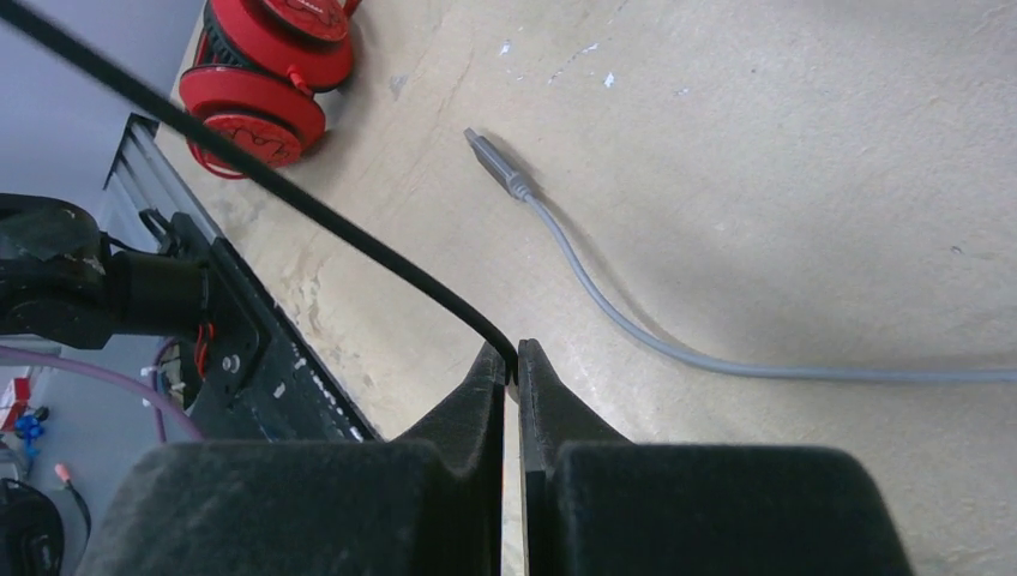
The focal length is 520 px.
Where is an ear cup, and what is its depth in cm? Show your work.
Location: (270, 36)
Edge pixels: (216, 45), (351, 45)
Span in the image = 351 - 216 = 135 px
True span ≈ 7.9 cm
Distance = focal length * true span / span in the image = 520 * 7.9 / 135 = 30.4 cm
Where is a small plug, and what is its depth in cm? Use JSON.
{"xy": [513, 180], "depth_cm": 25.5}
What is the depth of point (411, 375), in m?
0.300
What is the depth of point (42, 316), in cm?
32.2
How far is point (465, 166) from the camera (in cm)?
29.2
